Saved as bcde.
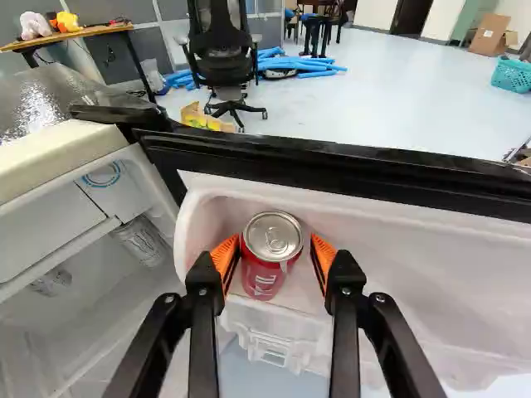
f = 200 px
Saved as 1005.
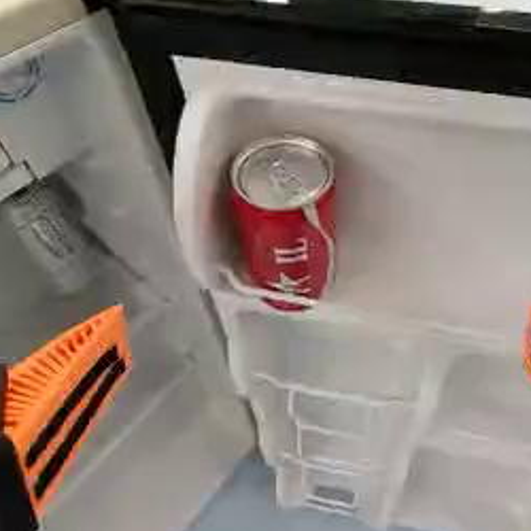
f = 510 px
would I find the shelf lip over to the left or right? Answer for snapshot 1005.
Right
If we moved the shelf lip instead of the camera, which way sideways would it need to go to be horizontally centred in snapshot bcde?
Right
